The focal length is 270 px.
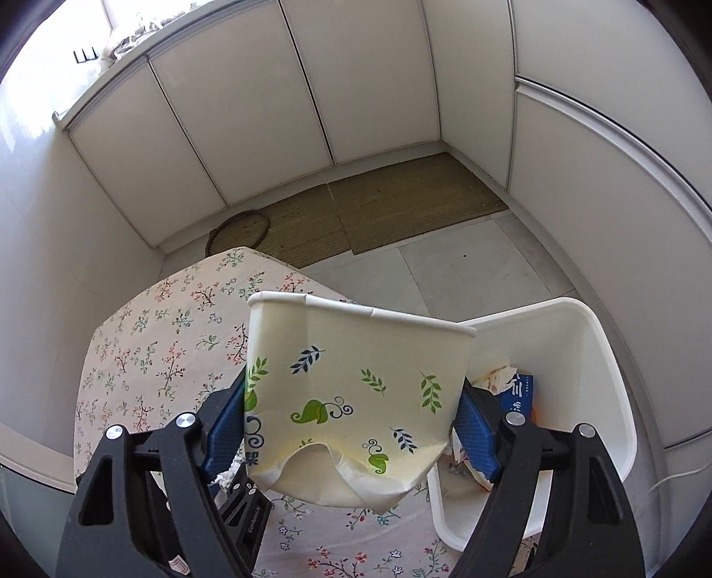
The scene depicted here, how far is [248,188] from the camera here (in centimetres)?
84.1

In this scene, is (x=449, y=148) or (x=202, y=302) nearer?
(x=202, y=302)

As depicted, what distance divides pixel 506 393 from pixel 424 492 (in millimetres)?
236

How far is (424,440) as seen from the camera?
8.3 cm

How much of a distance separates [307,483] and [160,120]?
93.5cm

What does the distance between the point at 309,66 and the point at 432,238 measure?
605 mm

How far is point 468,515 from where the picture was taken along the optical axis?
266 mm

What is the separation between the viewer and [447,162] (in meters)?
0.863

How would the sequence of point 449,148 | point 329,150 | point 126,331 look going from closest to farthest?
point 126,331, point 329,150, point 449,148

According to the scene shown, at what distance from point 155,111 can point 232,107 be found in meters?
0.256

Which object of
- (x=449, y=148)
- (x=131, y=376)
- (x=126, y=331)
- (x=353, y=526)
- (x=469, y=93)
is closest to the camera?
(x=353, y=526)

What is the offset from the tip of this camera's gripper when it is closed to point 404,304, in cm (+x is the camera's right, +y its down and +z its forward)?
(11.8, -1.4, 46.3)

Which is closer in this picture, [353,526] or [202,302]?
[353,526]

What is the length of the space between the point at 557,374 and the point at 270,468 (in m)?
0.382

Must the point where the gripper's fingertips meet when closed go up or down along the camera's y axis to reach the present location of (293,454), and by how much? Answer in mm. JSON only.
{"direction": "down", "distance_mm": 18}

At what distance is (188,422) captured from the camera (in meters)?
0.064

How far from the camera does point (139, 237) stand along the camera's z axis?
82.5cm

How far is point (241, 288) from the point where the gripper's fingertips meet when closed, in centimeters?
27.8

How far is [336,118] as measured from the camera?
72.0 centimetres

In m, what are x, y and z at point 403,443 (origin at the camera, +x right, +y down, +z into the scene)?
(0.018, 0.051, 0.083)

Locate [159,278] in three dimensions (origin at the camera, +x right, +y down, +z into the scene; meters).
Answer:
(-0.763, -0.062, 0.906)

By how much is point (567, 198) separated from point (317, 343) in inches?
22.41

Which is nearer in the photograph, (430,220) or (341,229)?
(430,220)

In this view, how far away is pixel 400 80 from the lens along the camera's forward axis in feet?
2.120

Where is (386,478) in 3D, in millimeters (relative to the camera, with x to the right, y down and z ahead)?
(13, 63, 78)

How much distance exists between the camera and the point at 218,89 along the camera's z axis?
548mm

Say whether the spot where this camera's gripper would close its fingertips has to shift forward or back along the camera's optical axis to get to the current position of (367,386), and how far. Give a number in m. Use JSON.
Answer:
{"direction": "back", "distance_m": 0.045}
